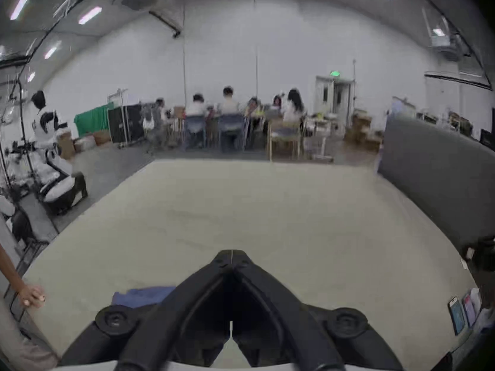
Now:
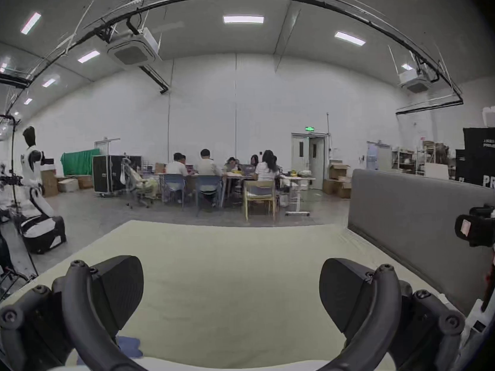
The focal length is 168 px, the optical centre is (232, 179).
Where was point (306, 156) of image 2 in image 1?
[330, 102]
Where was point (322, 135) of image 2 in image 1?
[347, 82]
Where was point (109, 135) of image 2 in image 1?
[122, 86]
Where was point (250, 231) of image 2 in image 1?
[283, 165]
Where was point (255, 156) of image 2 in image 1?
[278, 97]
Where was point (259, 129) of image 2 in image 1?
[281, 70]
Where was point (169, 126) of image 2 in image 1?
[186, 69]
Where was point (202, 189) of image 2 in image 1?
[225, 129]
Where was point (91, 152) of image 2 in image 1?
[105, 107]
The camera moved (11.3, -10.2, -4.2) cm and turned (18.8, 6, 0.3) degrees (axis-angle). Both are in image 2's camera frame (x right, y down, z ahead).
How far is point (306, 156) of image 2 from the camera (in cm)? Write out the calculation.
Match in image 1: (330, 102)
Lens distortion: too large to triangulate
Depth: about 609.2 cm
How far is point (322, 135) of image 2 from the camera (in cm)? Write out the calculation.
Match in image 1: (347, 82)
Lens distortion: too large to triangulate
Depth: about 589.5 cm
